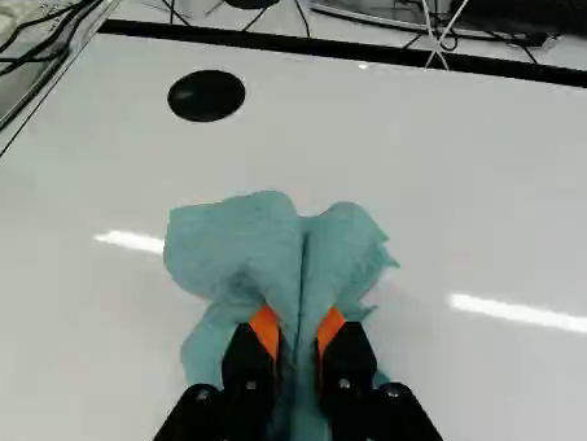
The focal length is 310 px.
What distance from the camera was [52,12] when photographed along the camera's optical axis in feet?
1.807

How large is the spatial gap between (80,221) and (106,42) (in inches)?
11.01

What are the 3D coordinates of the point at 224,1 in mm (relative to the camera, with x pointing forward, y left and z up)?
(472, 96, 301)

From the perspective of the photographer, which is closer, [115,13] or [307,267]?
[307,267]

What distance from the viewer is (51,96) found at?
0.367 metres

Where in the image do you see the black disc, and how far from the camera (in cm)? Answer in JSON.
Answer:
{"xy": [206, 96], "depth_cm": 36.6}

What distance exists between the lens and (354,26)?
1.466 ft

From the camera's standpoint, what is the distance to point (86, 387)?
0.194 metres

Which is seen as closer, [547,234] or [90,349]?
[90,349]

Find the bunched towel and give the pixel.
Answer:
[248, 249]

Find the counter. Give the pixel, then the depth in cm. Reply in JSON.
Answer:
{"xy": [66, 340], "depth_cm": 21.1}

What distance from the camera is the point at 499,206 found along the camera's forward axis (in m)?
0.291

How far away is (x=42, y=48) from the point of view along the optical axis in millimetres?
471

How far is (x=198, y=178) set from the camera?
0.979ft

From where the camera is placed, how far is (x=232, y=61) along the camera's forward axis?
401 millimetres

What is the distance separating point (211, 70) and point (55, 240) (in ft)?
0.836

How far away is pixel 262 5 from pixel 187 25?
0.351ft

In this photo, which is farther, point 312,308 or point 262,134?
point 262,134

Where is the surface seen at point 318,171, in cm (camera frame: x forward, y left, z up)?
(30.9, -2.4, 4.6)

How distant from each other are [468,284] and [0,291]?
369mm
